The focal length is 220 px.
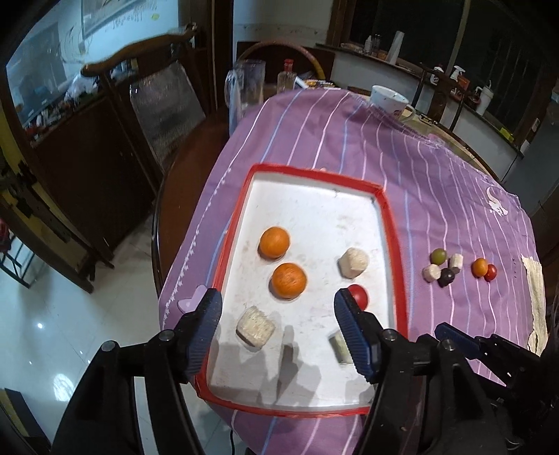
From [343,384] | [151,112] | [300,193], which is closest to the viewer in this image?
[343,384]

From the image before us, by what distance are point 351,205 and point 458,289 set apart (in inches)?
9.00

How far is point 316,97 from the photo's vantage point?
37.8cm

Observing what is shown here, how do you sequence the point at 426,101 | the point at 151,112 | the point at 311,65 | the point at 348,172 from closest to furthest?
the point at 348,172
the point at 151,112
the point at 426,101
the point at 311,65

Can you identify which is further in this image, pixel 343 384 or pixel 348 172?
pixel 348 172

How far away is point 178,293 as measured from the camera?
24.0cm

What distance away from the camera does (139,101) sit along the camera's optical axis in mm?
391

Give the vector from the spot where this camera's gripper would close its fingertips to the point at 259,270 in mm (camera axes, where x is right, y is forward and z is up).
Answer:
(-21, 113, -5)

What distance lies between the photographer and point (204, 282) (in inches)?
9.62

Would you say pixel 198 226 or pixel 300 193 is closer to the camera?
pixel 198 226

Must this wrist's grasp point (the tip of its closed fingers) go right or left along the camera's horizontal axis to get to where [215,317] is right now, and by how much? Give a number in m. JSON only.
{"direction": "left", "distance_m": 0.034}

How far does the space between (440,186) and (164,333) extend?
528mm

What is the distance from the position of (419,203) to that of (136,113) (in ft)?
2.250

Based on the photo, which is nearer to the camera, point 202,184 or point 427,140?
point 202,184

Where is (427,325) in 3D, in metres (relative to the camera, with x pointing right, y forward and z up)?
(0.194, 0.213, -0.118)

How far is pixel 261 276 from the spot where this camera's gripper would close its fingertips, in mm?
112

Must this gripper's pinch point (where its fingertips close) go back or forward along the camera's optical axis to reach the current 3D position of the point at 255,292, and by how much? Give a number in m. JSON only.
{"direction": "forward", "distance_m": 0.098}

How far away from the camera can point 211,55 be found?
102.9 cm

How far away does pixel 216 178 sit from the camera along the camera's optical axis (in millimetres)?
319

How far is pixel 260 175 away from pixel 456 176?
0.514 m

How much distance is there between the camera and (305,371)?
0.186 meters

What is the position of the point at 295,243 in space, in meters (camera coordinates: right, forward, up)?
(0.021, 0.266, -0.010)

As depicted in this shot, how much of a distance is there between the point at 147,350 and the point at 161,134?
0.646 metres

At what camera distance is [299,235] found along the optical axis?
0.272 m

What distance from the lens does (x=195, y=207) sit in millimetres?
327

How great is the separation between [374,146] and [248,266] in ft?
1.183

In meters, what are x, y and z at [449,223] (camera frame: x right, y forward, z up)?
(0.321, 0.308, 0.023)
